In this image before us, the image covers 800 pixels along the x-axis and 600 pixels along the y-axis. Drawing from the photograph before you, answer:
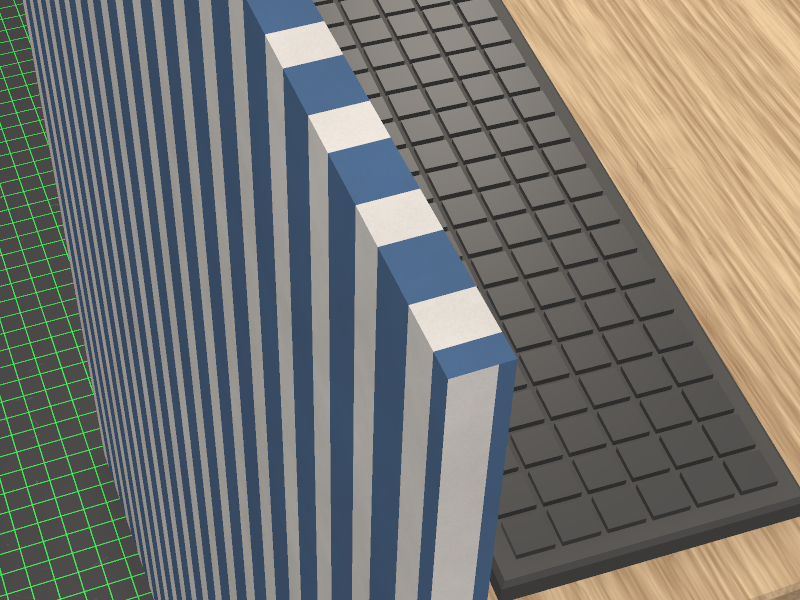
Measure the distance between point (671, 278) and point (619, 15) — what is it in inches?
7.90

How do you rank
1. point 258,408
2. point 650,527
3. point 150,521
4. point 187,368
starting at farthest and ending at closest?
point 150,521
point 187,368
point 258,408
point 650,527

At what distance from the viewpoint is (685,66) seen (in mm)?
839

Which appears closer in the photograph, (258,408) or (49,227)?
(258,408)

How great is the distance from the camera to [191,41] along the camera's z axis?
2.099ft

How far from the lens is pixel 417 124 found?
0.78 meters

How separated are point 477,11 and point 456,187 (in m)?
0.13

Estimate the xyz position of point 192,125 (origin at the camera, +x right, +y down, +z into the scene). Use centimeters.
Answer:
(-8.7, -7.3, 68.6)

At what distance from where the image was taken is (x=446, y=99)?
2.596ft

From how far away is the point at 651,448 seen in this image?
654 mm

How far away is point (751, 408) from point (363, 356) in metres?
0.23

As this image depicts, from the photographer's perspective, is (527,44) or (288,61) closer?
(288,61)

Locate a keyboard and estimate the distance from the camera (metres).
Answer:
(569, 304), 0.709 metres

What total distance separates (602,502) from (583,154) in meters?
0.20

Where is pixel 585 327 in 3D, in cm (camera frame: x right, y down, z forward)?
(7.9, 1.2, 69.6)

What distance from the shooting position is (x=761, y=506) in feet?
2.10

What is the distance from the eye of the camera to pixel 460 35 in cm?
82.4

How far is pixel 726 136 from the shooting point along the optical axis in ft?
2.64
